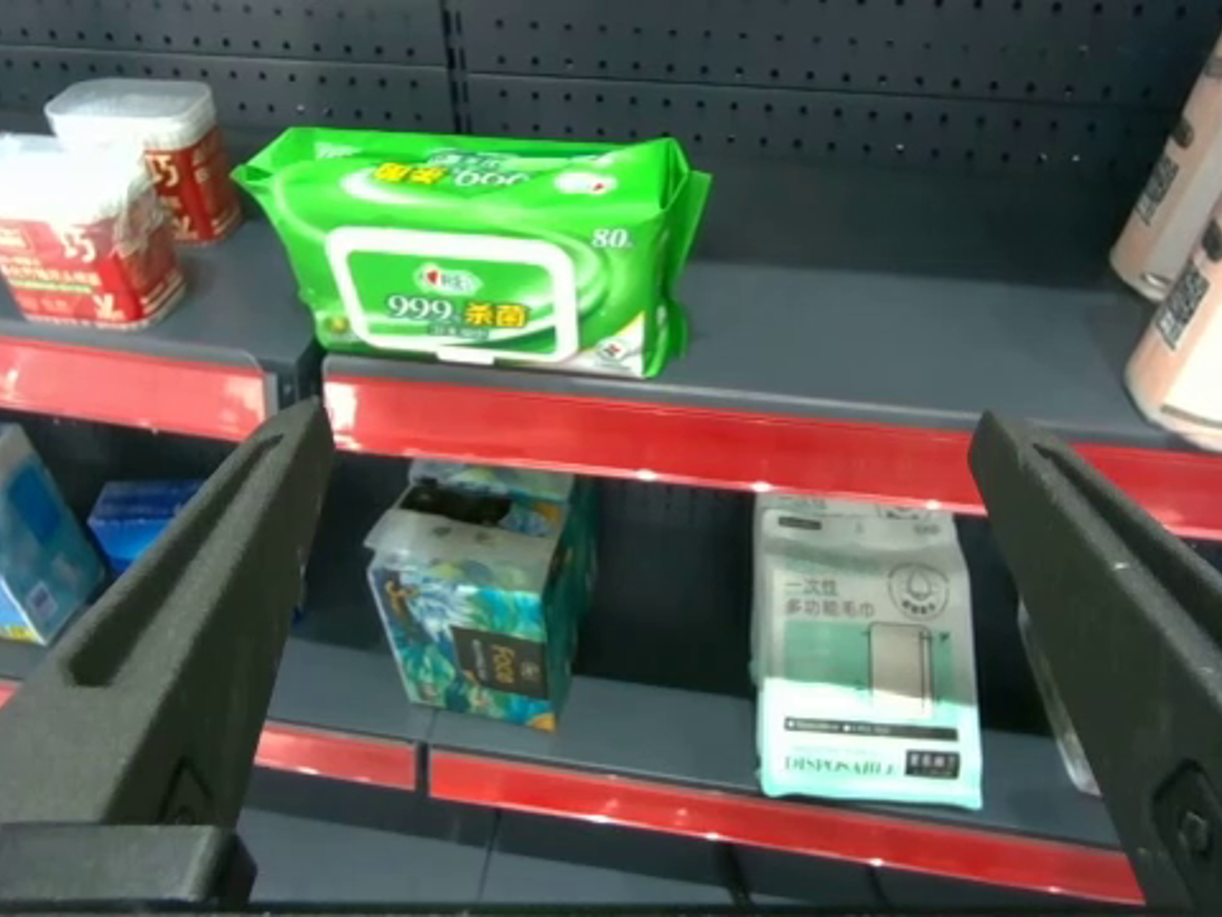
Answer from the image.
For a two-finger grasp, how wide is the green plastic wipes pack located at (484, 250) (metres)? No need to be exact. Answer in a sentence.

Side to side, the width of the green plastic wipes pack located at (484, 250) is about 0.10 m.

how long is the green plastic wipes pack located at (484, 250)
Use metres. No need to be exact. Answer in a sentence.

In the real world, the longest dimension of the green plastic wipes pack located at (484, 250) is about 0.18 m.

what depth is the green plastic wipes pack located at (484, 250) at
Use metres. No need to be exact. Answer in a sentence.

The scene depth at the green plastic wipes pack located at (484, 250) is 0.36 m.

